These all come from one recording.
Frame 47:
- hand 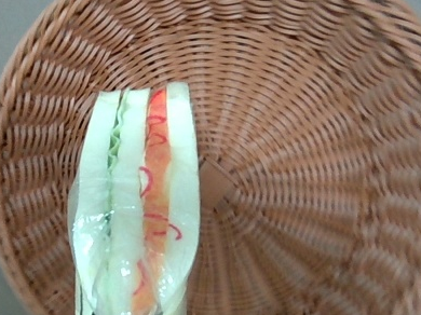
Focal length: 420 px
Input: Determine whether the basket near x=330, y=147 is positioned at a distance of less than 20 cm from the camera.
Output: no
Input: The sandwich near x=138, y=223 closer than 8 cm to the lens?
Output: no
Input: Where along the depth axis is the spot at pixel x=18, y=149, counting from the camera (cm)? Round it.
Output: 27 cm
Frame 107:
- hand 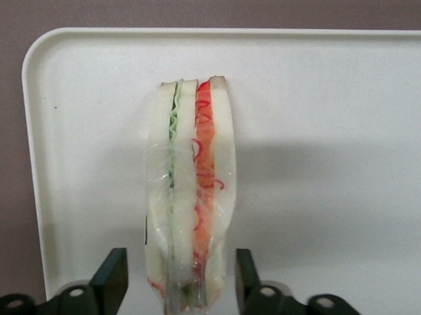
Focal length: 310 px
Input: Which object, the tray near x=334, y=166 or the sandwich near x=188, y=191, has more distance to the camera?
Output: the tray
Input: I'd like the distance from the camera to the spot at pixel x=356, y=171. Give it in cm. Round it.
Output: 24 cm
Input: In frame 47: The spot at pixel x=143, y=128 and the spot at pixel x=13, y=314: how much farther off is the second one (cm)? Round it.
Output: 14 cm
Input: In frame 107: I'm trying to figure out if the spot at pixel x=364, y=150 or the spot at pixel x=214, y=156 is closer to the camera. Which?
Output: the spot at pixel x=214, y=156
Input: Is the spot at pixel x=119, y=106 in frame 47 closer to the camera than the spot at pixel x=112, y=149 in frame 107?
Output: yes
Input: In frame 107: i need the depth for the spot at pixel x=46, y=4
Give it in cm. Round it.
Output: 21 cm
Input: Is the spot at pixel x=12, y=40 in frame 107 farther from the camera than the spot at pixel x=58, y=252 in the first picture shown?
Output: no
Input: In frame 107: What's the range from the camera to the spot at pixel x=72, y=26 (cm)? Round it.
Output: 22 cm
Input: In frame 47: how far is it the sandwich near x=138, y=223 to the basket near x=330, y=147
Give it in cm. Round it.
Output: 17 cm
